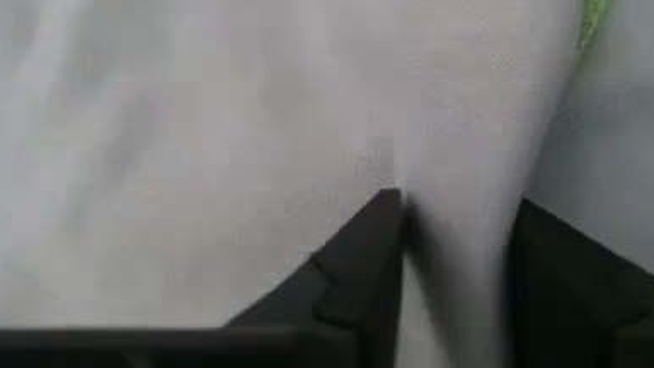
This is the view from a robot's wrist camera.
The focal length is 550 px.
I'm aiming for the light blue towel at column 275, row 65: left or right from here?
Looks like left.
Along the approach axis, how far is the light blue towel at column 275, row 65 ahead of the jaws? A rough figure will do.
Around 0.03 m forward.
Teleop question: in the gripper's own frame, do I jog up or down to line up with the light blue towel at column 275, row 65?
Shift up.
